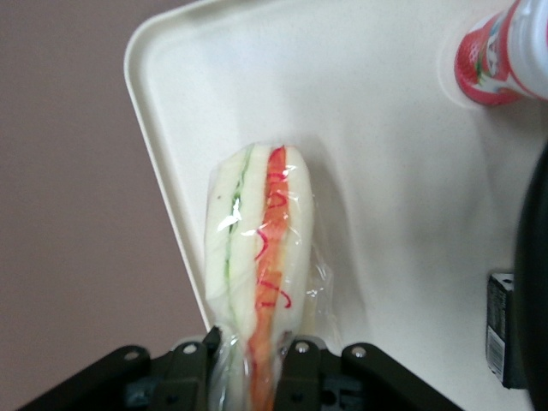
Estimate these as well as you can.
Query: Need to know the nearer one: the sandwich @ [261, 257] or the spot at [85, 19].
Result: the sandwich @ [261, 257]
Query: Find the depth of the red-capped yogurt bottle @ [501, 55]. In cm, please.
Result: 14.7 centimeters
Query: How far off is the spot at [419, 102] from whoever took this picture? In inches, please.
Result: 8.1 inches
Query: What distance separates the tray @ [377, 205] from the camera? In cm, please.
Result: 22.6 centimeters
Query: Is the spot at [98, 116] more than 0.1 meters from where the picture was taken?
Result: yes
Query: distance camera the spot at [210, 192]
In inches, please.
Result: 7.3 inches
